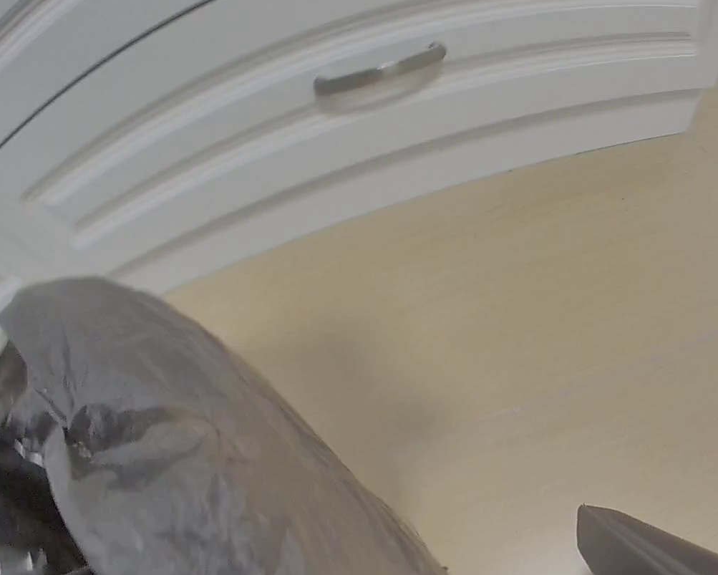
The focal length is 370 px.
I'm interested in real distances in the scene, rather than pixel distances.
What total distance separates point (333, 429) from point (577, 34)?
1.362 feet

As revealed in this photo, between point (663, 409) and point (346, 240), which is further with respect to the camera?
point (346, 240)

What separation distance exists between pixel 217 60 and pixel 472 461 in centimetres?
36.5

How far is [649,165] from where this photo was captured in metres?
0.364

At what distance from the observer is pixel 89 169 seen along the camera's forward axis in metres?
0.293

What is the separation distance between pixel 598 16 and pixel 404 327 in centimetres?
33.8

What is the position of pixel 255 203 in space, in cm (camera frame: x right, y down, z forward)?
(-10.7, -8.7, 38.1)

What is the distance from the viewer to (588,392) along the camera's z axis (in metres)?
0.263

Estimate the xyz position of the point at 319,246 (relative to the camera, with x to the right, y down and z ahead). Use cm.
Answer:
(-4.5, -4.7, 42.4)

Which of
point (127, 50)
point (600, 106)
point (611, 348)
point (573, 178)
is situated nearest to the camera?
point (127, 50)

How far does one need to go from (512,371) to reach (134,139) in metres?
0.378

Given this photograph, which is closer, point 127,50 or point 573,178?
point 127,50

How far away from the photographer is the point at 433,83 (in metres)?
0.299

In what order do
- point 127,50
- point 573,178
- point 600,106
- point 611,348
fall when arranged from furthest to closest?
1. point 573,178
2. point 600,106
3. point 611,348
4. point 127,50

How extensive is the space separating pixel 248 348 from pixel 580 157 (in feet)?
1.450

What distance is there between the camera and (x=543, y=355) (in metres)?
0.291

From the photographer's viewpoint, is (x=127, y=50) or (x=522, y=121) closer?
(x=127, y=50)

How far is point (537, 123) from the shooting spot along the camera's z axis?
0.351m

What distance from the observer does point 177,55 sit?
0.241 meters

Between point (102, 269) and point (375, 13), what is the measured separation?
1.253 ft

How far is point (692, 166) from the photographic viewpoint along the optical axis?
1.143 feet

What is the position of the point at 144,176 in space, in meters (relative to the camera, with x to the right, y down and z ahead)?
(-0.197, -0.105, 0.317)

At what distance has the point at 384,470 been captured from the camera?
0.921 ft
